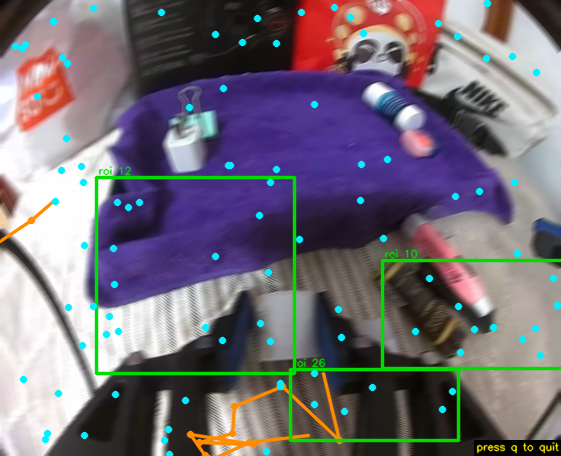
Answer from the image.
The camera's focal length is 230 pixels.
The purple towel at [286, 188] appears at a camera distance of 16.6 cm.
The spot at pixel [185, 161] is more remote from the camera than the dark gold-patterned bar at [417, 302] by 4.6 cm.
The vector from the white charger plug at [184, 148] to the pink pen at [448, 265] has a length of 19.8 cm.
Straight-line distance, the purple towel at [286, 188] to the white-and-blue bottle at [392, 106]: 17.4 cm.
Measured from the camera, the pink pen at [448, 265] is 11.9 cm away.
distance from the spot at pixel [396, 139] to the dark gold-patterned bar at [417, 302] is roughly 18.0 cm
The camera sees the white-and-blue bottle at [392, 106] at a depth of 21.4 cm.
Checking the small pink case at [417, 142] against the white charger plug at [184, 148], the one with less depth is the white charger plug.
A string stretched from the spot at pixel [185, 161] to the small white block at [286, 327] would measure 13.9 cm.
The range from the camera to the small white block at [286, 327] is 9.8 cm.
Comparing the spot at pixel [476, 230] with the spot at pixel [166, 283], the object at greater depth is the spot at pixel [476, 230].
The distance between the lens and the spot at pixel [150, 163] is 16.7 cm.
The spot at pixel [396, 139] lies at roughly 21.7 cm from the camera.
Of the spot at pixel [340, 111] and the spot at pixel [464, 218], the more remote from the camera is the spot at pixel [340, 111].
